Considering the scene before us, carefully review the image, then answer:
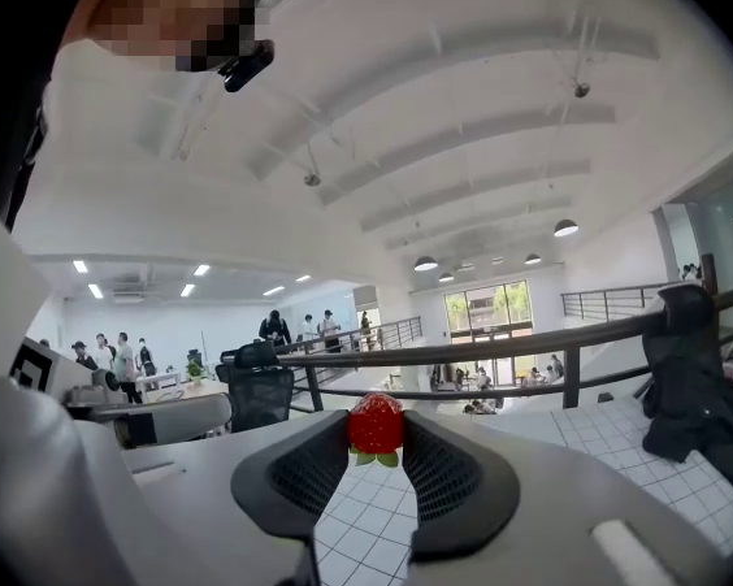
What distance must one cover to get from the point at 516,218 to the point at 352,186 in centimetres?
429.0

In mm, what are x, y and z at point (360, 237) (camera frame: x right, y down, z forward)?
(-155, -1443, 4983)

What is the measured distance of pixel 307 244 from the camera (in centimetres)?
341.4

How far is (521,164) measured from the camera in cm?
274.4

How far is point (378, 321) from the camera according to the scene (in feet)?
18.104

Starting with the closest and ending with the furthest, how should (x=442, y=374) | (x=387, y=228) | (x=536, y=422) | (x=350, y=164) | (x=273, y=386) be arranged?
(x=536, y=422) → (x=273, y=386) → (x=350, y=164) → (x=387, y=228) → (x=442, y=374)

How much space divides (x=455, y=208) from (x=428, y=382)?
602.3 cm

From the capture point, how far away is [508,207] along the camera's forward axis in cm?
401.4

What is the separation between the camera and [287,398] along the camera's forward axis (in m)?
1.076

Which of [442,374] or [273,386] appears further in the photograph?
[442,374]

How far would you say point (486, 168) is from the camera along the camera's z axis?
3.007 m

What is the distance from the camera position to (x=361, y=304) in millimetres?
5617

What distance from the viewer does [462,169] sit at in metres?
3.105

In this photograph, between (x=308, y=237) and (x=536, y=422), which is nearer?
(x=536, y=422)

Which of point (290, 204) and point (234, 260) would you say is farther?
point (290, 204)

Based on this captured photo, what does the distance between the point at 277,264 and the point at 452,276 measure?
5.217 metres

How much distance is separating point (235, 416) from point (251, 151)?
2891mm

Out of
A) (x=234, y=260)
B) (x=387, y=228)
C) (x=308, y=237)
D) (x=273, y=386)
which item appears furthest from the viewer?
(x=387, y=228)

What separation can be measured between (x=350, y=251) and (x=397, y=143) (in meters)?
2.478

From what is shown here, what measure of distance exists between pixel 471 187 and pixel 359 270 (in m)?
3.077

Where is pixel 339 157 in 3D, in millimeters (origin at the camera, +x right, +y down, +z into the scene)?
(-415, -2053, 2679)

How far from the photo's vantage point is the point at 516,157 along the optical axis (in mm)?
2616

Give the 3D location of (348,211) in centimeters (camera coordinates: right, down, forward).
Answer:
(-39.2, -180.4, 417.4)
